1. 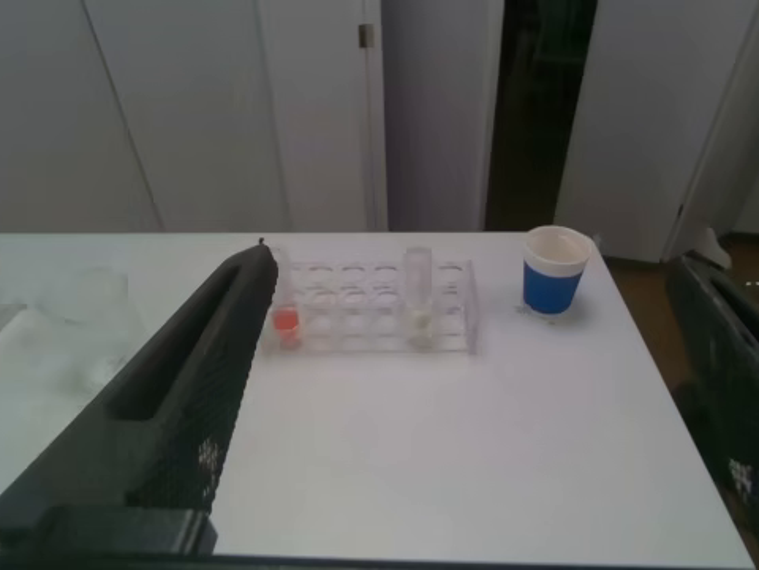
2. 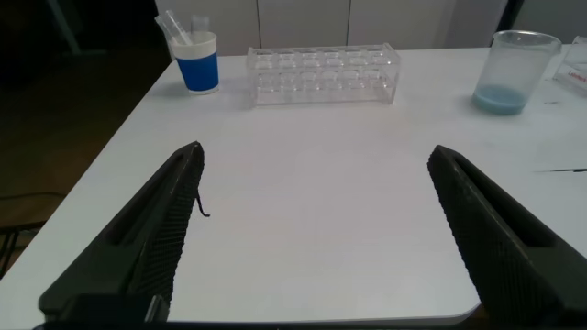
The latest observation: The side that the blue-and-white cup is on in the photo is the left.
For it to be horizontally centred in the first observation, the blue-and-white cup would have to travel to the left.
